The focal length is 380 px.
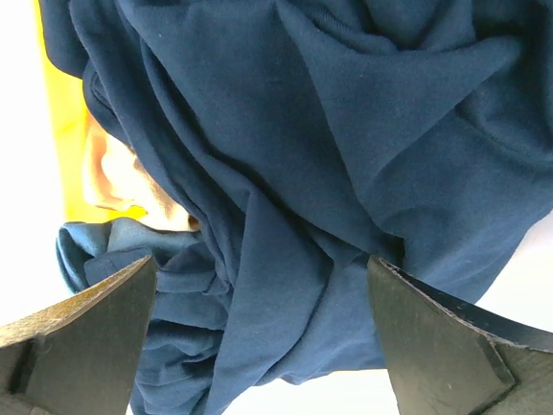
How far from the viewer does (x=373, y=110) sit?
0.106 m

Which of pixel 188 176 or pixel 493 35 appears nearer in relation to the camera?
pixel 493 35

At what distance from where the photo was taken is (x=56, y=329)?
79 mm

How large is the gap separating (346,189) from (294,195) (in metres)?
0.019

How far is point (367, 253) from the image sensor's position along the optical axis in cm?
15.3

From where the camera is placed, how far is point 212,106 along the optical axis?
0.415 feet

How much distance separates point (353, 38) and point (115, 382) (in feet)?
0.389

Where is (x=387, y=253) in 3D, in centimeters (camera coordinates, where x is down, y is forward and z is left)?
(1.8, 14.8, -4.3)

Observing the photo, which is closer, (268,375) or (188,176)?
(188,176)

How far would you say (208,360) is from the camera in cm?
19.2

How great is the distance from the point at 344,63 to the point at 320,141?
32mm

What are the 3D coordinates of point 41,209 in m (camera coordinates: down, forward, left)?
(0.001, 0.259, 0.167)

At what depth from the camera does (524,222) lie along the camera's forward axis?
0.143 m

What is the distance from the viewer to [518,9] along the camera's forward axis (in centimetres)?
10.9

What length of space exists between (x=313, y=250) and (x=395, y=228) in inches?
1.52

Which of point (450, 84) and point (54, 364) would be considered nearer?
point (54, 364)

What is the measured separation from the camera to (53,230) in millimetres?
187

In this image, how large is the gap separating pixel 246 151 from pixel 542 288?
0.169m

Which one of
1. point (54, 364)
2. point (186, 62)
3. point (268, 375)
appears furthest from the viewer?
point (268, 375)

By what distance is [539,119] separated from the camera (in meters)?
0.114

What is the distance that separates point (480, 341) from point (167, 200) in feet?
0.447

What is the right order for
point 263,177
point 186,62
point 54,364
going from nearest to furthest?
point 54,364 → point 186,62 → point 263,177

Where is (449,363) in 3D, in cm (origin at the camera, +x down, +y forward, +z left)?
(3.5, 8.4, -3.9)
